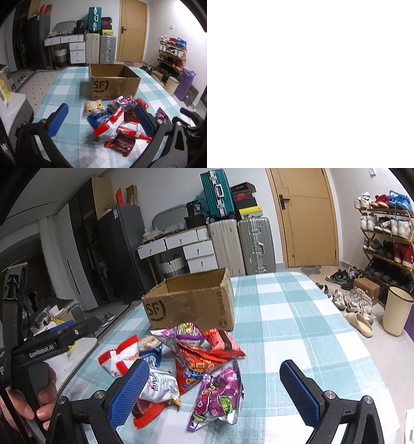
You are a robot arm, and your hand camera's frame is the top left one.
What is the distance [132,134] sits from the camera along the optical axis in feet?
0.576

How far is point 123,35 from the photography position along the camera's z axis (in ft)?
8.065

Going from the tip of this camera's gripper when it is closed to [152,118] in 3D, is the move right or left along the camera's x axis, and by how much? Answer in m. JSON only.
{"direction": "right", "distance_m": 0.054}

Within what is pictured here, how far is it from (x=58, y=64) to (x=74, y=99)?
1978mm

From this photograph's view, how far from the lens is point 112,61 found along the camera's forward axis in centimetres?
212.3

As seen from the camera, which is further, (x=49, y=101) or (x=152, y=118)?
(x=49, y=101)

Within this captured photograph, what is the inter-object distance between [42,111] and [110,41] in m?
1.978

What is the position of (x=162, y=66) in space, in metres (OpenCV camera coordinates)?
(1.741, -0.430, 1.841)

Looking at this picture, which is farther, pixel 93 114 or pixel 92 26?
pixel 92 26

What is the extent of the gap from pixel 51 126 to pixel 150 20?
3925mm

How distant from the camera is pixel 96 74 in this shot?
49.1cm

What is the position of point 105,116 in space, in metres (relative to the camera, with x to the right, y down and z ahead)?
(0.008, 0.124, 0.267)

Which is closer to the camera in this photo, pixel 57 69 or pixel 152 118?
pixel 152 118

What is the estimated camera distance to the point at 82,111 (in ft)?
1.008

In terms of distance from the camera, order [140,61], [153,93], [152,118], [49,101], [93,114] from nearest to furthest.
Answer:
[152,118] < [93,114] < [49,101] < [153,93] < [140,61]

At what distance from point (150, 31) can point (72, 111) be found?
3654 millimetres

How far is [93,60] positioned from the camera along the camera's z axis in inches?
81.26

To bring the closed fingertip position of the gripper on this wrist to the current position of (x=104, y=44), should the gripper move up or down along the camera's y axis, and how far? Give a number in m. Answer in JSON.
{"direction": "up", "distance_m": 0.963}

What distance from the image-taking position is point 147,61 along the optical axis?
2928 millimetres

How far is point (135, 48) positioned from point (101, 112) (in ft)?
10.489

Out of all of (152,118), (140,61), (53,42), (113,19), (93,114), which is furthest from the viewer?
(140,61)

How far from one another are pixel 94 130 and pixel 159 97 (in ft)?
1.396

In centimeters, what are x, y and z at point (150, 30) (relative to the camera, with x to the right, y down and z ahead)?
(196.3, -211.1, 236.8)

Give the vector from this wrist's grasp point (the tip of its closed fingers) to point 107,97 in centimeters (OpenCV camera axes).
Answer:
(2.0, 3.9, 24.0)

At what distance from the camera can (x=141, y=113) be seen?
85mm

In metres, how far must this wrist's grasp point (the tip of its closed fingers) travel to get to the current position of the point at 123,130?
0.120

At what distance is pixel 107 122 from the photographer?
7.00 inches
